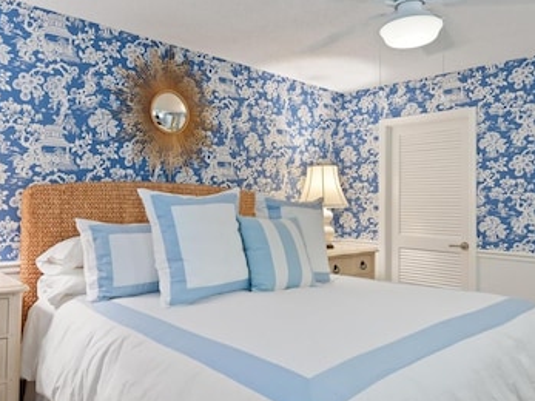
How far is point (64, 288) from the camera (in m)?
2.223
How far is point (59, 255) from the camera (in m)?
2.324
